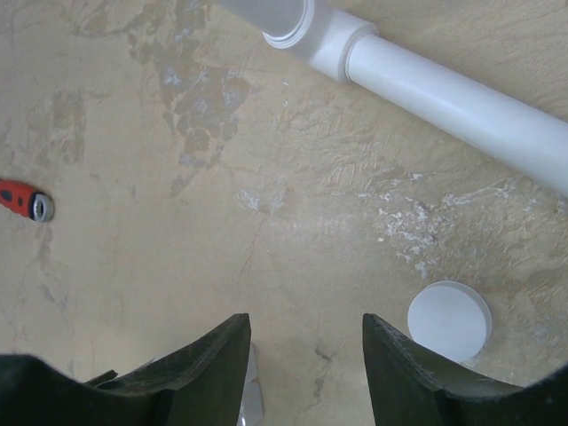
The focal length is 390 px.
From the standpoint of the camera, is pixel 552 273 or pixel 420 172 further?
pixel 420 172

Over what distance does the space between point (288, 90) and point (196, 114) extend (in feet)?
0.295

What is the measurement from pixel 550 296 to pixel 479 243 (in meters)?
0.039

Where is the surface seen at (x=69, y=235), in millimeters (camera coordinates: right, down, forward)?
(-235, 25, 437)

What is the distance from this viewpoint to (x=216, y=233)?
0.979ft

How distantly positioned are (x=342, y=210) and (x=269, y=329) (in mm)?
101

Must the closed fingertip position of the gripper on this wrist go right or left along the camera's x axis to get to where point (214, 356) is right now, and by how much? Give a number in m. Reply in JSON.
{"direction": "left", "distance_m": 0.024}

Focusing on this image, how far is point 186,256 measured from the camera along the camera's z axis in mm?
320

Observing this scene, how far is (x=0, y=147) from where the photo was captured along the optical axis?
548mm

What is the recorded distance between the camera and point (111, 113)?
381 mm

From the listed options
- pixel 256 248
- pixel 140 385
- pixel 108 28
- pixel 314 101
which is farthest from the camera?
pixel 108 28

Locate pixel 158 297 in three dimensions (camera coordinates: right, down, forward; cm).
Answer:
(-11.0, 7.5, 34.4)

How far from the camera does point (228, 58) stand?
11.26 inches

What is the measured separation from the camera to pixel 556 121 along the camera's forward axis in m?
0.146

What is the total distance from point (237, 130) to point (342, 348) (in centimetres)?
16.6

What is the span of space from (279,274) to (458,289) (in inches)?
4.70

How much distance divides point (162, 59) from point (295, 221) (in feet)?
0.625

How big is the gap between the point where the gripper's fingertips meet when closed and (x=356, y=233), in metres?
0.093

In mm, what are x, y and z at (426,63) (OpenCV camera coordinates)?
(67, -70, 176)

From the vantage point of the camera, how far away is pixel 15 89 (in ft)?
1.682

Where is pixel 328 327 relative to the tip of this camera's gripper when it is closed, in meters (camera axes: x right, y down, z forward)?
(0.021, 0.034, 0.094)

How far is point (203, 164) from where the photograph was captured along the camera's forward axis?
30.5cm

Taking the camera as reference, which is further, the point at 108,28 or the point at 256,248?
the point at 108,28

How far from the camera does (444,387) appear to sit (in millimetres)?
68

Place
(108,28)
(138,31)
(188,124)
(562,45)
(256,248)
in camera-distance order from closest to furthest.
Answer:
(562,45) → (256,248) → (188,124) → (138,31) → (108,28)

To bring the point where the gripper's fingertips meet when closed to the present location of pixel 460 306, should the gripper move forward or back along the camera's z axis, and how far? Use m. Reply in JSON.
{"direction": "forward", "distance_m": 0.036}

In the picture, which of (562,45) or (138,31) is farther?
(138,31)
